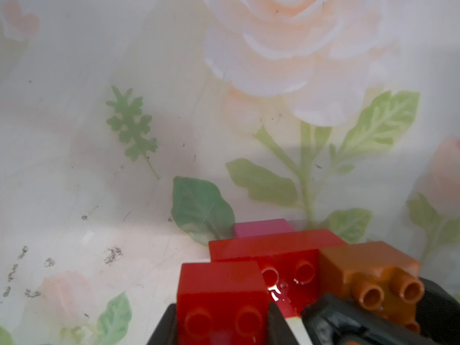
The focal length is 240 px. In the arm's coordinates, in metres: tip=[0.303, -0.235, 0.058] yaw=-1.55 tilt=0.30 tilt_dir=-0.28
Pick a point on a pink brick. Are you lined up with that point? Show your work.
Pink brick: at (263, 227)
Where the gripper would land: (224, 318)
Gap right in the picture ≈ 0.026 m
Gap up in the picture ≈ 0.017 m
Picture right, in the arm's axes = (cos(yaw), sin(yaw)) = (cos(-1.55), sin(-1.55)) = (0.021, -1.000)
Picture up, in the arm's axes = (-sin(yaw), cos(yaw)) = (1.000, 0.021)
Move = gap right * picture right + gap up * picture up = 0.026 * (0.021, -1.000) + 0.017 * (1.000, 0.021) = (0.018, -0.026) m
Target = tip + move = (0.303, -0.235) + (0.018, -0.026) = (0.321, -0.261) m
Distance to move = sqrt(0.018^2 + (-0.026)^2) = 0.032 m
Lined up (within 0.02 m)? 0.032 >= 0.02, so no
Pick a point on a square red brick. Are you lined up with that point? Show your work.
Square red brick: at (220, 308)
Where the gripper would land: (224, 318)
Gap right in the picture ≈ -0.003 m
Gap up in the picture ≈ 0.014 m
Picture right, in the arm's axes = (cos(yaw), sin(yaw)) = (cos(-1.55), sin(-1.55)) = (0.021, -1.000)
Picture up, in the arm's axes = (-sin(yaw), cos(yaw)) = (1.000, 0.021)
Move = gap right * picture right + gap up * picture up = -0.003 * (0.021, -1.000) + 0.014 * (1.000, 0.021) = (0.014, 0.003) m
Target = tip + move = (0.303, -0.235) + (0.014, 0.003) = (0.317, -0.232) m
Distance to move = sqrt(0.014^2 + 0.003^2) = 0.014 m
Lined up (within 0.02 m)? 0.014 < 0.02, so yes
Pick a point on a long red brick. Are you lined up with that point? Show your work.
Long red brick: at (276, 251)
Where the gripper would land: (224, 318)
Gap right in the picture ≈ 0.025 m
Gap up in the picture ≈ 0.017 m
Picture right, in the arm's axes = (cos(yaw), sin(yaw)) = (cos(-1.55), sin(-1.55)) = (0.021, -1.000)
Picture up, in the arm's axes = (-sin(yaw), cos(yaw)) = (1.000, 0.021)
Move = gap right * picture right + gap up * picture up = 0.025 * (0.021, -1.000) + 0.017 * (1.000, 0.021) = (0.018, -0.025) m
Target = tip + move = (0.303, -0.235) + (0.018, -0.025) = (0.321, -0.260) m
Distance to move = sqrt(0.018^2 + (-0.025)^2) = 0.031 m
Lined up (within 0.02 m)? 0.031 >= 0.02, so no
